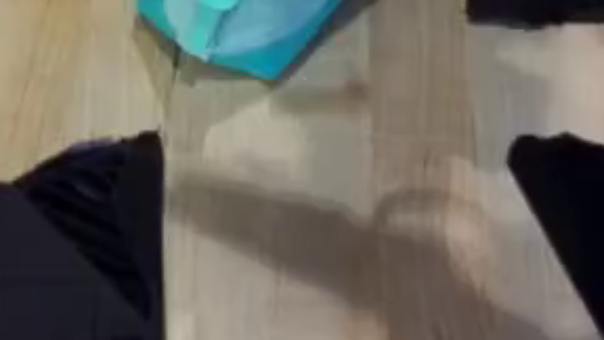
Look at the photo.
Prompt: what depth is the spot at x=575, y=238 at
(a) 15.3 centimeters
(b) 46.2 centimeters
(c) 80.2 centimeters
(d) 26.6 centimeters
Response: a

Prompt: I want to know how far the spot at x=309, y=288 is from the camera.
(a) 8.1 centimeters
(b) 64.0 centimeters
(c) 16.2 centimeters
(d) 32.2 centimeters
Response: d

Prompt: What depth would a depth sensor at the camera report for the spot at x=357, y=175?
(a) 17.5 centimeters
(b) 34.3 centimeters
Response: b

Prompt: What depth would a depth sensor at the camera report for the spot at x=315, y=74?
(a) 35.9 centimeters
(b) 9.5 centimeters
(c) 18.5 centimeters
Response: a

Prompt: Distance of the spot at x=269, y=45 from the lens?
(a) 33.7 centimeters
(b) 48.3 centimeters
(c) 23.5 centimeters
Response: a

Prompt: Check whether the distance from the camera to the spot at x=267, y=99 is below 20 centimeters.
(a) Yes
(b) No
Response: b

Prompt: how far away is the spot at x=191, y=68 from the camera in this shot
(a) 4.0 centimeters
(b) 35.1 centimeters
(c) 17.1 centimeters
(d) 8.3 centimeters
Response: b

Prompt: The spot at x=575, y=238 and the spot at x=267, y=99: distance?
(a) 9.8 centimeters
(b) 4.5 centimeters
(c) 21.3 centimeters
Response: c

